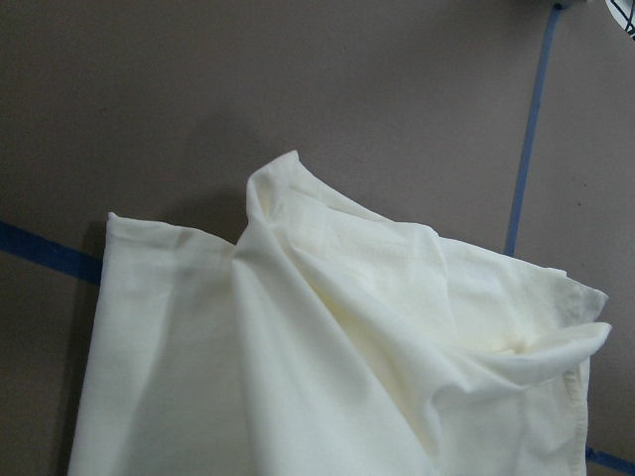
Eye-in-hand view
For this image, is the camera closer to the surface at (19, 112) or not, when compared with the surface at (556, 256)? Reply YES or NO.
YES
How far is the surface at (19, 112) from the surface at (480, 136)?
274 millimetres
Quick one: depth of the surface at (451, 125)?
311 millimetres
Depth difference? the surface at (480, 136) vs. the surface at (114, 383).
145 millimetres
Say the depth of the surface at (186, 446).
191 millimetres
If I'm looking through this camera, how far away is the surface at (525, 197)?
344 millimetres
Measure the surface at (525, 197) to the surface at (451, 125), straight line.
86 millimetres
